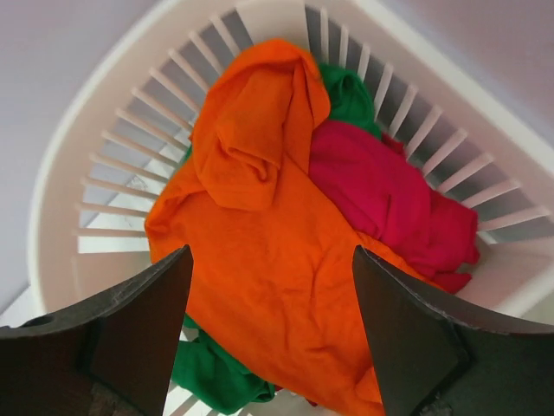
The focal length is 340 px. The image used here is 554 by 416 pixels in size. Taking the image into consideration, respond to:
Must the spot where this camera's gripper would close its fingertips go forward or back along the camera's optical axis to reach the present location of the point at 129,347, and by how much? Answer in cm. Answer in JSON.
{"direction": "back", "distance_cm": 6.2}

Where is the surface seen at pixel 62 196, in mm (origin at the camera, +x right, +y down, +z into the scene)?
(-169, -10, 267)

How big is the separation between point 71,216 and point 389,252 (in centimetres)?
26.6

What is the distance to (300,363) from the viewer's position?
11.32 inches

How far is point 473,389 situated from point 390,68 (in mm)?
221

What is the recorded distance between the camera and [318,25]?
0.27 metres

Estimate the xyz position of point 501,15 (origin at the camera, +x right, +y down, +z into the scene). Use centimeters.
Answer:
(9.7, -8.3, 14.3)

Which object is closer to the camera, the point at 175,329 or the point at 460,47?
the point at 175,329

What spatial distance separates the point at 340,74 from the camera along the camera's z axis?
0.28 meters

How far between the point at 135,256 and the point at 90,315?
277 mm

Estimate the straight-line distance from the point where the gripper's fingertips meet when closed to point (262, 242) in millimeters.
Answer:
135

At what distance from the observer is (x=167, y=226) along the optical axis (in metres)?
0.31

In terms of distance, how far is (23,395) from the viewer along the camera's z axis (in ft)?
0.18

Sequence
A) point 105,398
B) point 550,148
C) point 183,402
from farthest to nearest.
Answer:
point 183,402
point 550,148
point 105,398

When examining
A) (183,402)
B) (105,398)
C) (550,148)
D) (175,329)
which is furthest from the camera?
(183,402)

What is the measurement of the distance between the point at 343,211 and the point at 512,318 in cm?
20.1

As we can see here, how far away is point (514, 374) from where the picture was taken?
2.08 inches

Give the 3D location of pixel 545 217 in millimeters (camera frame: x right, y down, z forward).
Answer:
(168, 6, 208)

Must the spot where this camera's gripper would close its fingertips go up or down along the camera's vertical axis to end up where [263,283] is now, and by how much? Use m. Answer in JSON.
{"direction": "down", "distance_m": 0.043}

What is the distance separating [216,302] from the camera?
30.2cm

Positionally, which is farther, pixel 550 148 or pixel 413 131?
pixel 413 131

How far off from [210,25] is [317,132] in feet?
0.41

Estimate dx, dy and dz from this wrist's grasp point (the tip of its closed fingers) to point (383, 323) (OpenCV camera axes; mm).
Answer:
(37, 17, -39)

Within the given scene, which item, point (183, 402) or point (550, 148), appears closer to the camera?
point (550, 148)

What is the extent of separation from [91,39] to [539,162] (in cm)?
31.2

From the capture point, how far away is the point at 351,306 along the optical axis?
0.28 m

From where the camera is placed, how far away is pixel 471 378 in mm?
61
